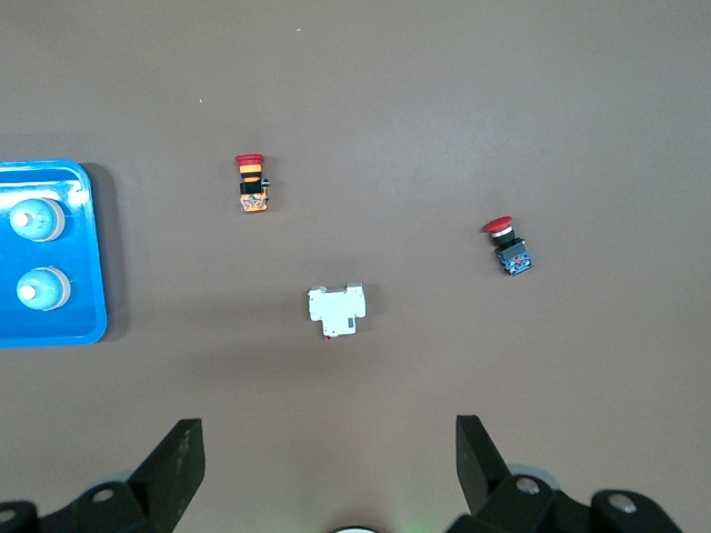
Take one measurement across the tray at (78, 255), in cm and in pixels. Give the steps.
Real size: about 26.6 cm
Opposite edges: (53, 160), (53, 345)
Apparent size = 345 - 160 = 185 px
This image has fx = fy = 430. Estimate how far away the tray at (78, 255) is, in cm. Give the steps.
Depth = focal length * real size / apparent size = 430 * 26.6 / 185 = 61.8 cm
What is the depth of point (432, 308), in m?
0.632
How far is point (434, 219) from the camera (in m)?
0.615
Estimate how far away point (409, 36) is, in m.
0.582
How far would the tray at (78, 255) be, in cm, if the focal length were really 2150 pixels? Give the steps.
Depth = focal length * real size / apparent size = 2150 * 26.6 / 185 = 309.1 cm
